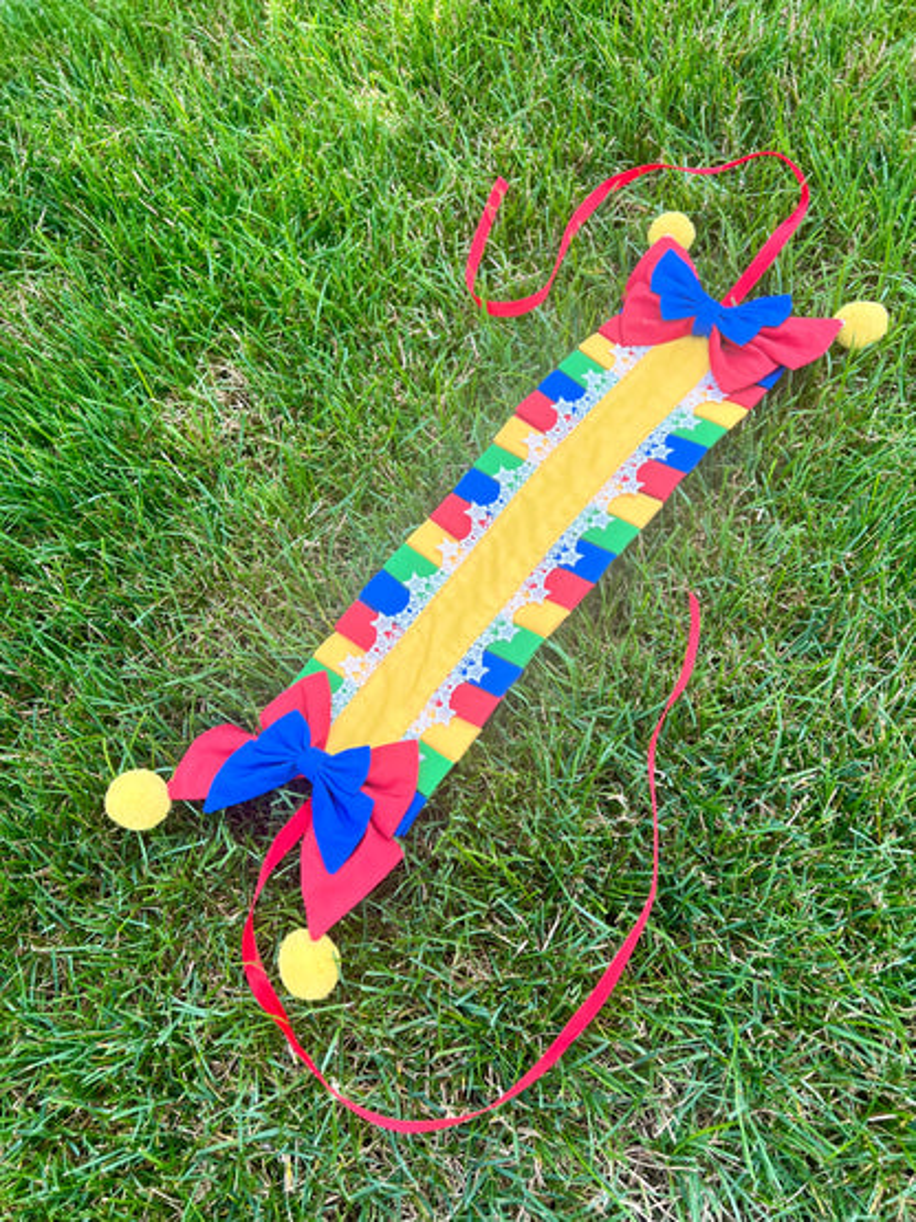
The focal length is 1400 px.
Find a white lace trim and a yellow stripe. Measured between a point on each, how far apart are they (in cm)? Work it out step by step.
White lace trim: at (481, 527), depth: about 64.3 cm
Yellow stripe: at (518, 542), depth: about 63.6 cm
Gap across the image: about 1.8 cm
Depth gap = 64.3 - 63.6 = 0.7 cm
Distance = sqrt(gap across the image^2 + depth gap^2) = sqrt(1.8^2 + 0.7^2) = 1.9 cm
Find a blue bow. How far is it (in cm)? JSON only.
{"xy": [311, 765], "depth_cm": 57.5}
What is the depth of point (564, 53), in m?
0.77
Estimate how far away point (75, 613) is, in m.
0.64
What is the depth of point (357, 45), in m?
0.78
